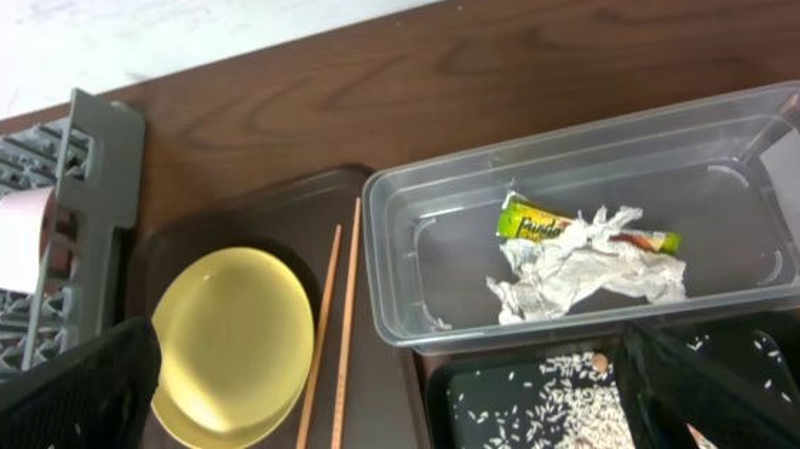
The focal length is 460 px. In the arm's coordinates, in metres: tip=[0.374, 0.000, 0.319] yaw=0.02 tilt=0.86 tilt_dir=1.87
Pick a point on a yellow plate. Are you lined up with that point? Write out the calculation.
Yellow plate: at (234, 312)
Going straight down, the gripper lands at: (500, 376)
Gap right in the picture ≈ -0.257 m
Gap up in the picture ≈ 0.057 m
Picture right, in the arm's axes = (cos(yaw), sin(yaw)) = (cos(0.02), sin(0.02)) = (1.000, 0.020)
Picture up, in the arm's axes = (-sin(yaw), cos(yaw)) = (-0.020, 1.000)
Move = gap right × picture right + gap up × picture up = -0.257 × (1.000, 0.020) + 0.057 × (-0.020, 1.000) = (-0.258, 0.052) m
Goal = tip + move = (0.374, 0.000) + (-0.258, 0.052) = (0.116, 0.052) m
Length of the move = √((-0.258)² + 0.052²) = 0.263 m
Lined up (within 0.02 m)? 0.263 ≥ 0.02, so no
